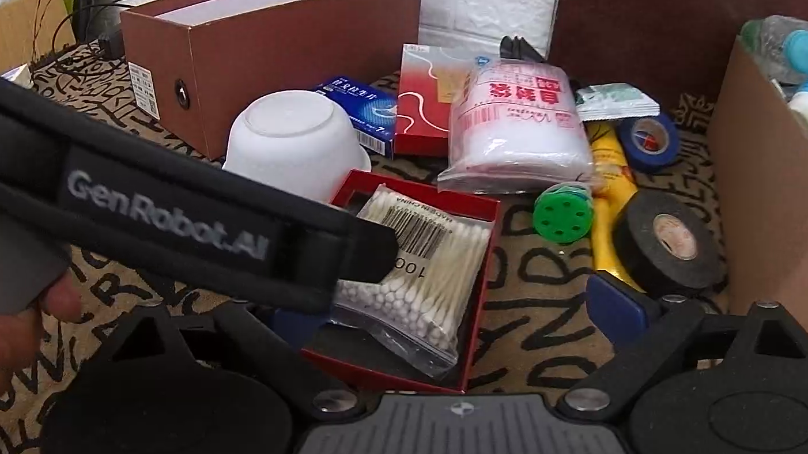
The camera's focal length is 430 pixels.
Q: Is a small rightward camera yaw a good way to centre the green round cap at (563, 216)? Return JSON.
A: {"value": "yes"}
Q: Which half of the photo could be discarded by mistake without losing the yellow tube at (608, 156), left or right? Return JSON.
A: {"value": "left"}
